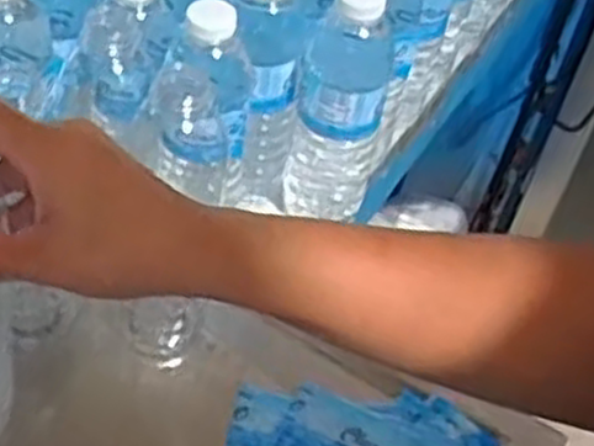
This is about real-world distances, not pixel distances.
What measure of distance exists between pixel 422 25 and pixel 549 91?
0.811 meters

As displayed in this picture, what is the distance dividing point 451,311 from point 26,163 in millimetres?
195

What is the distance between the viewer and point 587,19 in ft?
4.643

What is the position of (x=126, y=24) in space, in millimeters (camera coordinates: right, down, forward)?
(-112, -132, 616)

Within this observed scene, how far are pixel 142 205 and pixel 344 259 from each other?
9.2 centimetres

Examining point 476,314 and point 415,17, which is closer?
point 476,314

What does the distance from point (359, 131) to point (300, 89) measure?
0.164 ft

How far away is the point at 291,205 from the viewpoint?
0.753m

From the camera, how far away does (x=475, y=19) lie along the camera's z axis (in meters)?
0.894

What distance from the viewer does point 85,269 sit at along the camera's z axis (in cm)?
40.6

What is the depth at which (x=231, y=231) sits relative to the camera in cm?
42.1

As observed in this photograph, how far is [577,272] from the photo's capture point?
43.0cm

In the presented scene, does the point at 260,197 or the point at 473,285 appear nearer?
the point at 473,285

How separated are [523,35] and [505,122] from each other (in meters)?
0.205

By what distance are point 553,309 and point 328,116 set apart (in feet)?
0.879

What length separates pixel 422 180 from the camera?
5.573 feet

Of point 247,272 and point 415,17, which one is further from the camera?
point 415,17

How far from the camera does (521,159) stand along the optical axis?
160.5 centimetres

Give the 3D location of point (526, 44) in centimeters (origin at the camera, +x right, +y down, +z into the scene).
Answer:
(33.0, -26.0, 142.3)

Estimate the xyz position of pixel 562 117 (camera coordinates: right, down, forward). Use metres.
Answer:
(0.406, -0.166, 1.536)

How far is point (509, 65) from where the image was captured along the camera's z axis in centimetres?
146.6
